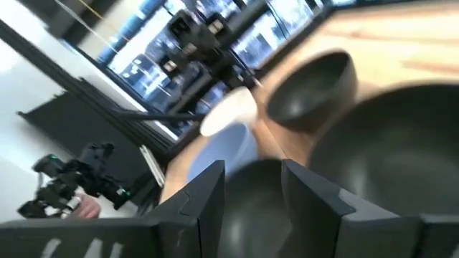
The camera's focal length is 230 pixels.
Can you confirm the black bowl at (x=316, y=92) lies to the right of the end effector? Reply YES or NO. YES.
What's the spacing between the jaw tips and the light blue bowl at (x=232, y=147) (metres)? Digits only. 0.374
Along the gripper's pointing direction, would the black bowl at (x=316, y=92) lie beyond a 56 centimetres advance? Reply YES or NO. NO.
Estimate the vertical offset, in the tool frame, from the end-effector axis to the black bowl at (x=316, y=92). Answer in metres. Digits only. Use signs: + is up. -0.032
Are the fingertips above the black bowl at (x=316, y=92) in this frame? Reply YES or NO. NO.
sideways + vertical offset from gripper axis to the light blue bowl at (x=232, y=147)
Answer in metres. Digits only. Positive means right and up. (-0.014, -0.149)
